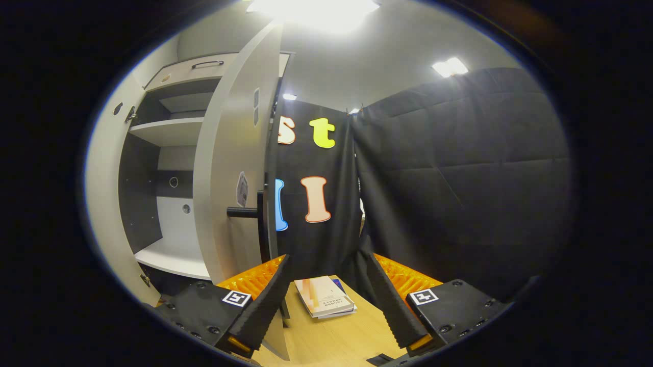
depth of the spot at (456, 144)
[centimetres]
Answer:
55.8 centimetres
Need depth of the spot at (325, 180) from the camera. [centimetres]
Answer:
107.8 centimetres
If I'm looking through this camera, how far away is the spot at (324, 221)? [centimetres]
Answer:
102.6 centimetres
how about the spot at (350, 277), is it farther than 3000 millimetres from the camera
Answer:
No
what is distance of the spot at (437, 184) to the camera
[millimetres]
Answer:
649 millimetres
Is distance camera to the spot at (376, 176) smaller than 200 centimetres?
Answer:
Yes
